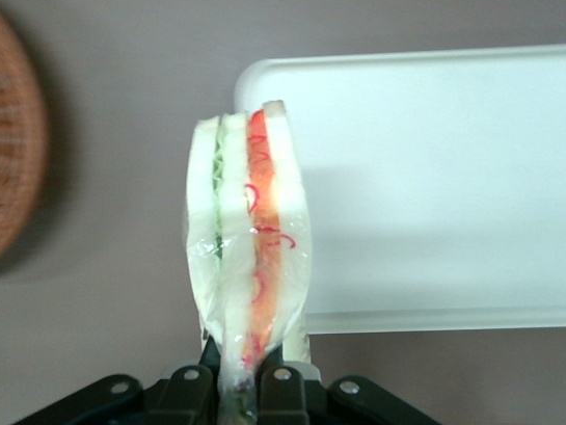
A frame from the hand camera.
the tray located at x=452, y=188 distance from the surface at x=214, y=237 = 0.31 m
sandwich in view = Yep
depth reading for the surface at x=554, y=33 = 0.36 m
